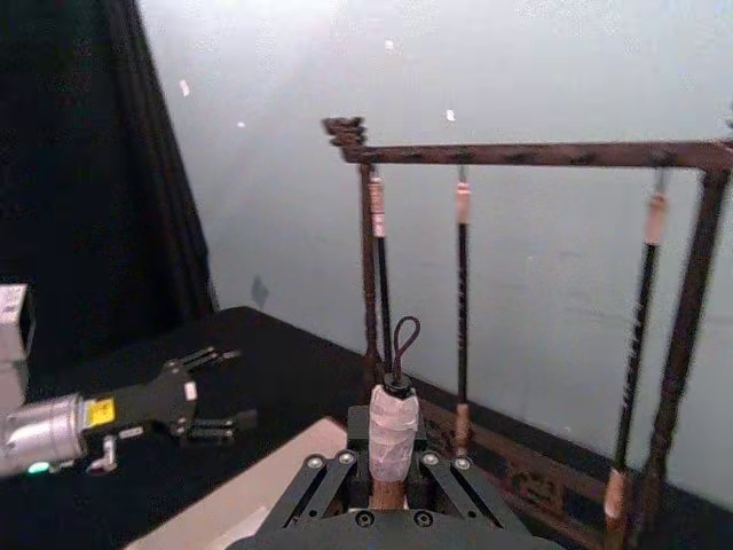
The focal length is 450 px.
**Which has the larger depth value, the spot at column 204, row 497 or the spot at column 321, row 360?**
Probably the spot at column 321, row 360.

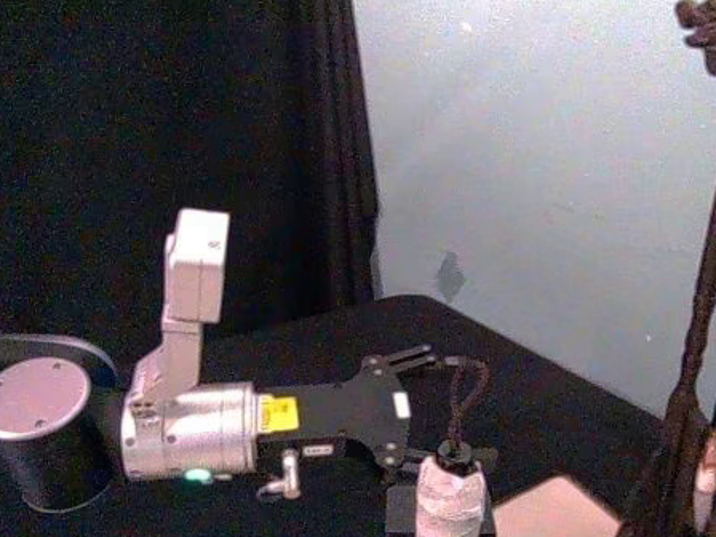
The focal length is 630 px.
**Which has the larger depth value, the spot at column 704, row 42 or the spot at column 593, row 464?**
Probably the spot at column 593, row 464.

